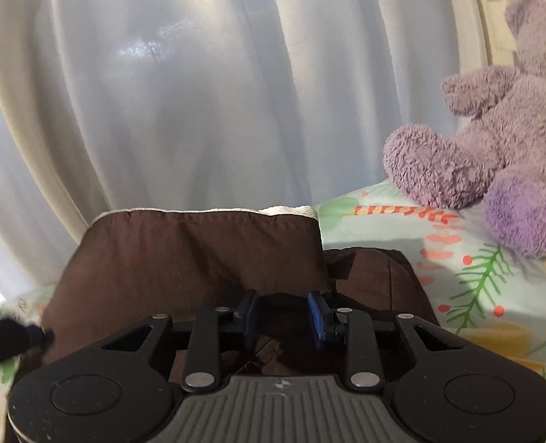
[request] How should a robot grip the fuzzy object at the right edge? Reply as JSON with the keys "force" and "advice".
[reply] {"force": "gentle", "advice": "Close the fingers slowly around a padded part and lift without tugging at the fabric."}
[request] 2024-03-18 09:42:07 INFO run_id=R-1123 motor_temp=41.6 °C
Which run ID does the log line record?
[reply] The log line records the run ID R-1123.
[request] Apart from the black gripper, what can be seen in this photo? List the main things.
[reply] dark brown item, purple plush toy, grey curtain, patterned cloth
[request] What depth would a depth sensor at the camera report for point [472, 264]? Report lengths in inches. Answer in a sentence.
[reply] Point [472, 264] lies at roughly 7.9 in from the camera.
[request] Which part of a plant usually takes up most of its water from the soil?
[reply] the roots
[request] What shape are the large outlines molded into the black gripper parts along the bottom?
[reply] The large molded outlines are oval.
